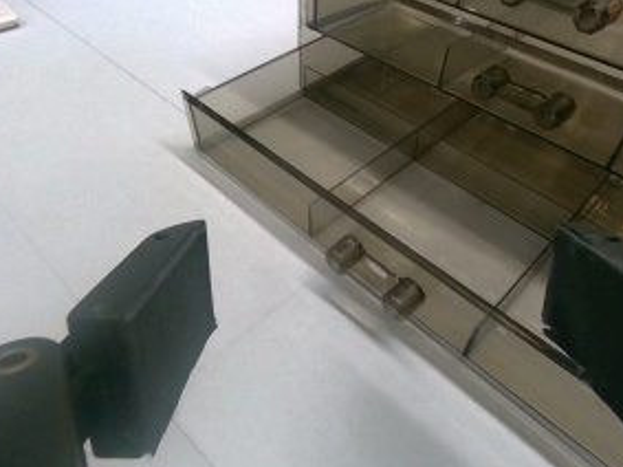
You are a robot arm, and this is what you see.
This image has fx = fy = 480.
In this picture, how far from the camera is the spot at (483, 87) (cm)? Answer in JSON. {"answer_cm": 17.3}
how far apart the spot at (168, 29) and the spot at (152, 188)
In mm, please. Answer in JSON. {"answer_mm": 153}
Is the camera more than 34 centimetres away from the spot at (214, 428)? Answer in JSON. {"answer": false}
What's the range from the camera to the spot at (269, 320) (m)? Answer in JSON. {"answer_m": 0.167}
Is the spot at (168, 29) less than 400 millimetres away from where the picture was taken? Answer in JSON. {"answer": true}
